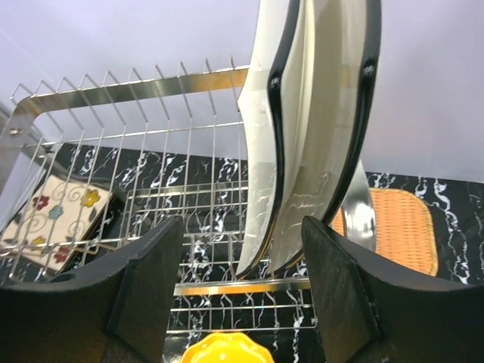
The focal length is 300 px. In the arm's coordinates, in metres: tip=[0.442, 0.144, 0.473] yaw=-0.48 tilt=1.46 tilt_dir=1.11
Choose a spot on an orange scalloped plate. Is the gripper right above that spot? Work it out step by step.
Orange scalloped plate: pixel (219, 347)
Going straight down, the gripper lands at: (254, 261)
Gap right in the image ≈ -0.104 m
Gap up in the image ≈ -0.019 m
Image right, in the arm's axes = (cos(yaw), sin(yaw)) = (cos(-0.48), sin(-0.48)) = (0.887, -0.462)
Image up, in the arm's axes = (-sin(yaw), cos(yaw)) = (0.462, 0.887)
Move = gap right * image right + gap up * image up = -0.104 * (0.887, -0.462) + (-0.019) * (0.462, 0.887) = (-0.101, 0.031) m
Goal = tip + move = (0.442, 0.144) + (-0.101, 0.031) = (0.341, 0.175) m
Length of the move = sqrt((-0.101)^2 + 0.031^2) = 0.106 m
Lined up (within 0.02 m)? 0.106 >= 0.02, so no
